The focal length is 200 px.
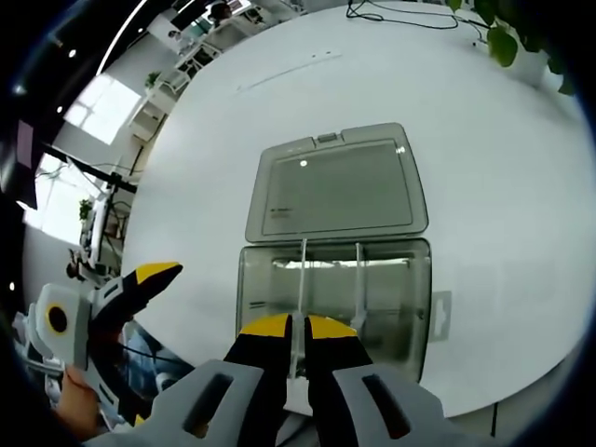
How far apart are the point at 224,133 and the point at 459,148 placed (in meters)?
0.385

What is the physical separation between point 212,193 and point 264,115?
6.32 inches

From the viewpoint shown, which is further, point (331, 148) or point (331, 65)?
point (331, 65)

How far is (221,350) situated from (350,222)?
23.2 centimetres

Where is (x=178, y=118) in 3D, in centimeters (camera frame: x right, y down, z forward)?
(-43.8, -39.8, 53.9)

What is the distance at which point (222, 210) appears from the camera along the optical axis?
27.4 cm

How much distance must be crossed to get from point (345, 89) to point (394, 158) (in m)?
0.166

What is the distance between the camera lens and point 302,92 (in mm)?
276

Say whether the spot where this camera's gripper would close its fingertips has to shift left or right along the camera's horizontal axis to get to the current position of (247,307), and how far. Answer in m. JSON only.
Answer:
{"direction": "left", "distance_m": 0.053}

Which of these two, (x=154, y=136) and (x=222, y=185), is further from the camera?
(x=154, y=136)

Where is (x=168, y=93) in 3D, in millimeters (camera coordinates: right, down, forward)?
(-2259, -2328, 2244)

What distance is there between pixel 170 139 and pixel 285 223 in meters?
0.582

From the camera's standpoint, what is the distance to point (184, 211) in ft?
1.056

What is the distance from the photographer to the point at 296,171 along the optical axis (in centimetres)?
20.4

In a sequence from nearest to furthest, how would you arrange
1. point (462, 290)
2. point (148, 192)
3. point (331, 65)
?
point (462, 290), point (331, 65), point (148, 192)

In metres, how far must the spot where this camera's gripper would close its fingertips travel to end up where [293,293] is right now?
0.070

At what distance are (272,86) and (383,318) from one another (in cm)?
42.5

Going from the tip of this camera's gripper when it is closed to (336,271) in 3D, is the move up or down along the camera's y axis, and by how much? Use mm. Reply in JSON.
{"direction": "up", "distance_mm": 20}

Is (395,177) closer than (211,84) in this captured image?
Yes

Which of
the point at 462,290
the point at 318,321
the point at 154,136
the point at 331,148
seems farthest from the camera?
the point at 154,136

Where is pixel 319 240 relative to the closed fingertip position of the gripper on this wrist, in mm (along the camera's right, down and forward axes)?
(13, -52, 31)

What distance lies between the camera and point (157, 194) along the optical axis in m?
0.415

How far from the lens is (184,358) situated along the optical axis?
0.240 metres

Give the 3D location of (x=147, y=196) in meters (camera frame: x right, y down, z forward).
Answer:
(-0.449, -0.095, 0.455)

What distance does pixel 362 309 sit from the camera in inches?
6.37

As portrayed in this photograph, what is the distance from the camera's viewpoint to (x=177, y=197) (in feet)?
1.153

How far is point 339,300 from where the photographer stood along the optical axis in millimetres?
173
